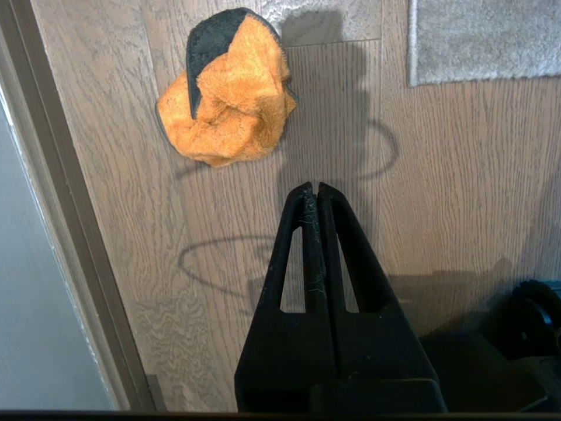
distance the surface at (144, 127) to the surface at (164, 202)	3.8 in
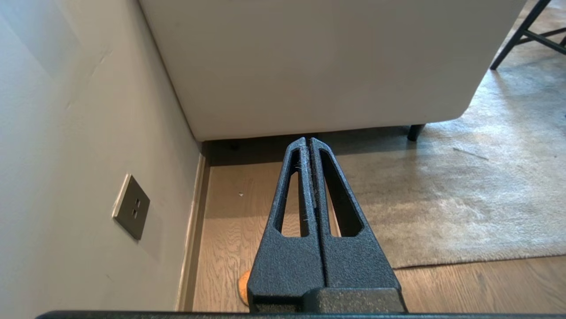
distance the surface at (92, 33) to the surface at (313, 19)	16.6 in
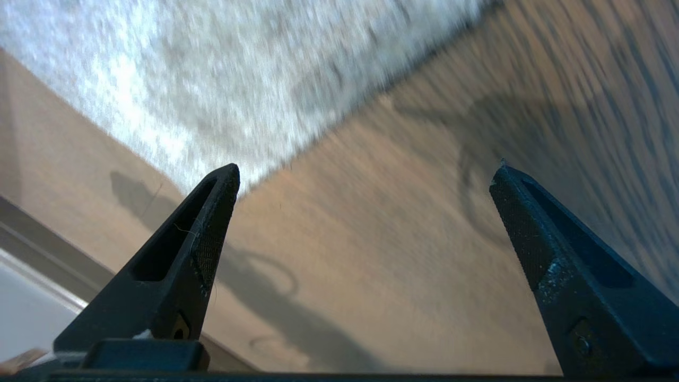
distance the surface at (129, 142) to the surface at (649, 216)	12.4 in
